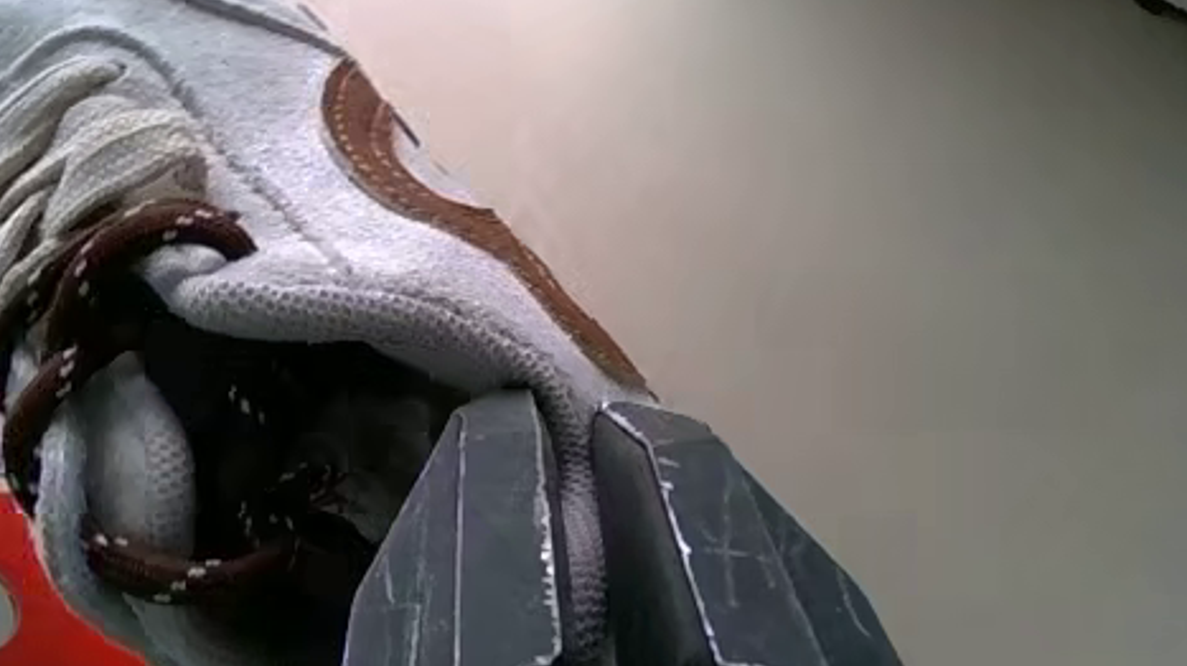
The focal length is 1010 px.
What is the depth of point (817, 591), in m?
0.070
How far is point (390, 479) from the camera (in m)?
0.112
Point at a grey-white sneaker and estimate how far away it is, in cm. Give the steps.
Pixel: (113, 163)
Opposite edges: (13, 484), (400, 124)
Apparent size = √((400 - 13)² + (484 - 124)²) = 529 px
Real size ≈ 6.0 cm
Depth = focal length · real size / apparent size = 1010 · 6.0 / 529 = 11.5 cm
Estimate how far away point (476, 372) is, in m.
0.097
